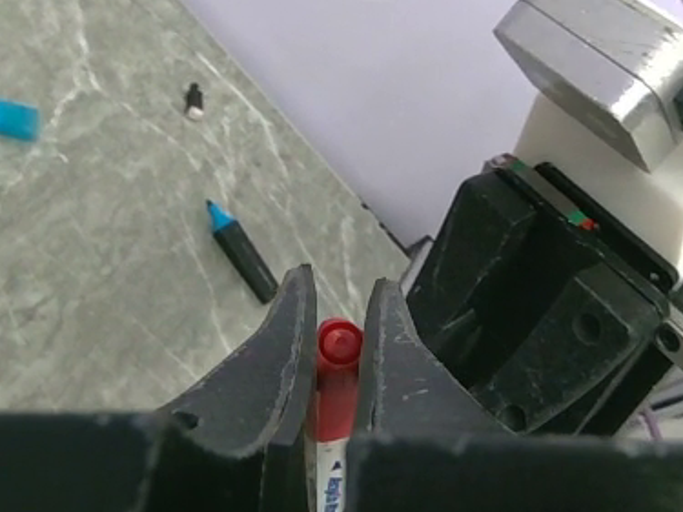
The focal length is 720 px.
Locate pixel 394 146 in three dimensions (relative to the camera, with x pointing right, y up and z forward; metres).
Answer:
(0.059, 0.121, 0.780)

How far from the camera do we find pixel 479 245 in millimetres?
189

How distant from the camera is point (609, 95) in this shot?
0.14 meters

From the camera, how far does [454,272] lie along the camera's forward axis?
0.20 metres

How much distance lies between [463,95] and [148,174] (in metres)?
0.33

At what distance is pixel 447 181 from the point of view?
30.61 inches

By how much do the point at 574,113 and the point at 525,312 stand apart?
2.31 inches

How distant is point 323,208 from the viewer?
0.72m

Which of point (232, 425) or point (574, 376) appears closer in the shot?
point (232, 425)

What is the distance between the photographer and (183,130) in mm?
642

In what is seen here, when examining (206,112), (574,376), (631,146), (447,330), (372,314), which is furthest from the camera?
(206,112)

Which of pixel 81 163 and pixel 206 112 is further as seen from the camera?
pixel 206 112

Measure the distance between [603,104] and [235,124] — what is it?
58.3cm

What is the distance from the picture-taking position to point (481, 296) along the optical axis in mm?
197

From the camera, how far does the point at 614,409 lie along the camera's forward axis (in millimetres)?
201

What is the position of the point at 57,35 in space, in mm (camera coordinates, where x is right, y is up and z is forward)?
(-236, 184, 594)

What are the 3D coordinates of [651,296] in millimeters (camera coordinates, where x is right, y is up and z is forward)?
(75, -10, 169)

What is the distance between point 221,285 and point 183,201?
7.9 cm

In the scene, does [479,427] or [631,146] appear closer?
[479,427]

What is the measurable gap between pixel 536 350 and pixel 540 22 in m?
0.08

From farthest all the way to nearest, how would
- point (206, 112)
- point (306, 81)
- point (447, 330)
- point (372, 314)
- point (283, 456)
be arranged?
point (306, 81) > point (206, 112) > point (447, 330) > point (372, 314) > point (283, 456)

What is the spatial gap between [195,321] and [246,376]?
0.47 meters

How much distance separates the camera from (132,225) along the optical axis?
55.2cm
